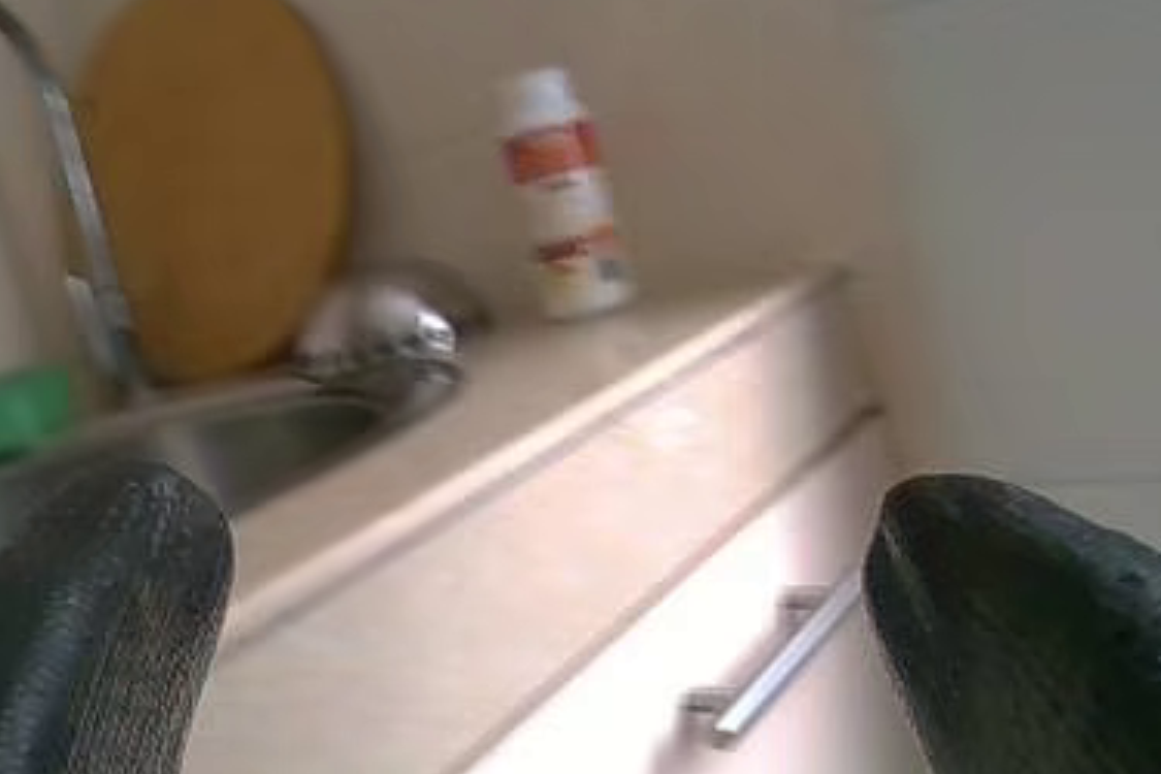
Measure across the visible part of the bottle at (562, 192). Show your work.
Actual size ≈ 4.6 cm
Edge pixels: (525, 202), (606, 181)
Size in pixels = √((606 − 525)² + (202 − 181)²) = 84 px
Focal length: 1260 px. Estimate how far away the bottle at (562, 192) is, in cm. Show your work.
Distance = focal length × actual size / size in pixels = 1260 × 4.6 / 84 = 69.0 cm
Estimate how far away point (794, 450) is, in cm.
58.5
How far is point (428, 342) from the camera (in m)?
0.75
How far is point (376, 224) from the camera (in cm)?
84.8
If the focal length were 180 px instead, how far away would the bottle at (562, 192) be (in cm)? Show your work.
Distance = focal length × actual size / size in pixels = 180 × 4.6 / 84 = 9.9 cm
